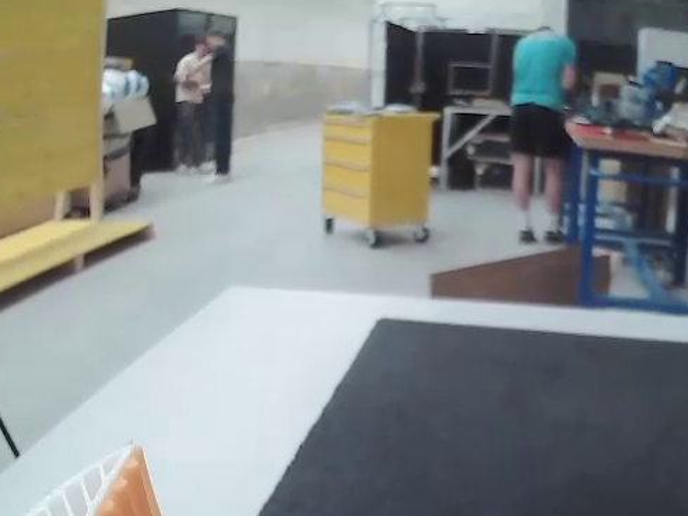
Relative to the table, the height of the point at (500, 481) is 0.000 metres.
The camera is 0.303 metres above the table.
